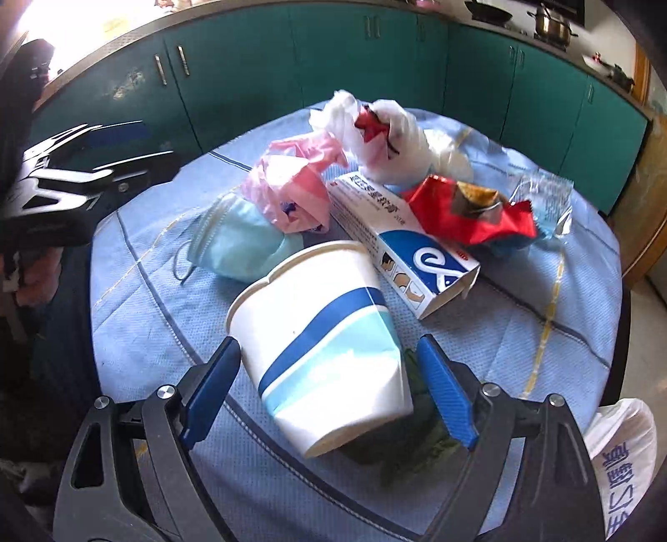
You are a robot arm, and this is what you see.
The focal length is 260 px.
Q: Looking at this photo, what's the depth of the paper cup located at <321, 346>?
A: Approx. 10.1 centimeters
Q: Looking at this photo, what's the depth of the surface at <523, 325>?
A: Approx. 13.8 centimeters
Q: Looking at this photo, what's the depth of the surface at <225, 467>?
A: Approx. 10.5 centimeters
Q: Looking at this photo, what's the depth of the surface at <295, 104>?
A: Approx. 70.7 centimeters
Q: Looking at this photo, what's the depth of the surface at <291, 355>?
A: Approx. 10.3 centimeters
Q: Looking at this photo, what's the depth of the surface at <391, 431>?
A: Approx. 11.4 centimeters
